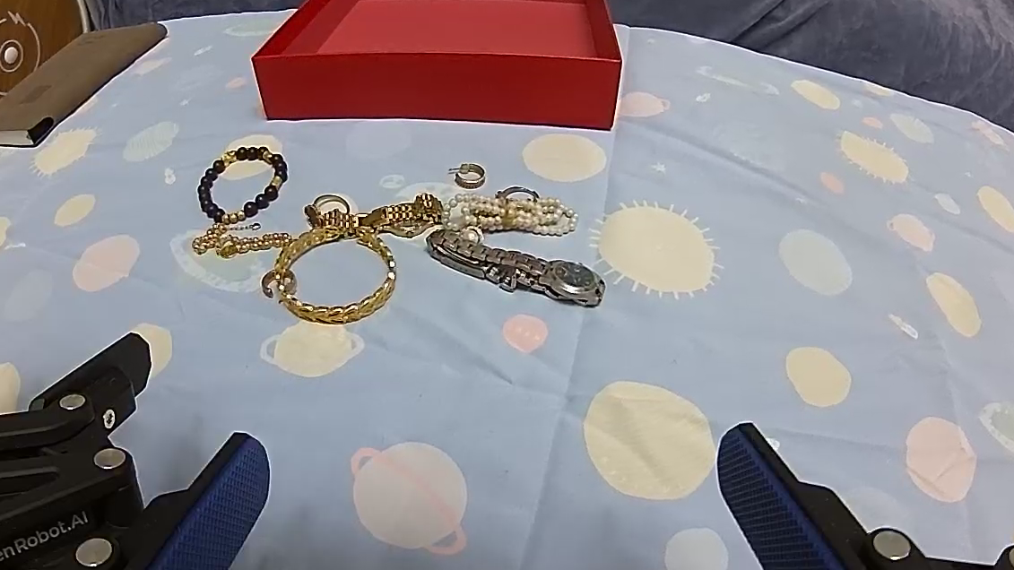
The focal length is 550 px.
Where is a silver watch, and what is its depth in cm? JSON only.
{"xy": [519, 266], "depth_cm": 25.8}
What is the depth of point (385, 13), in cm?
48.2
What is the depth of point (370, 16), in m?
0.478
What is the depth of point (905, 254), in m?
0.271
